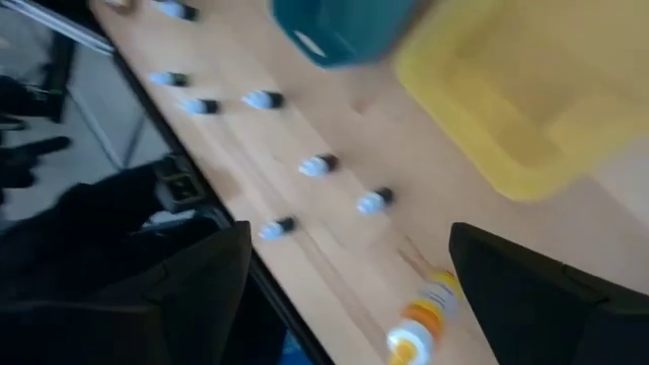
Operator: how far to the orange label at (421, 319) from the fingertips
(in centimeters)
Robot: That's about 16.0 centimetres.
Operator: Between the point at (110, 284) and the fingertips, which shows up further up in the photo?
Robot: In the photo, the fingertips appear further up.
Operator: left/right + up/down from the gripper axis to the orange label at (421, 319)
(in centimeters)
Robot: It's 5.9 centimetres to the right and 11.9 centimetres down.
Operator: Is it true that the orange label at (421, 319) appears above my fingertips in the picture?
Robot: No.
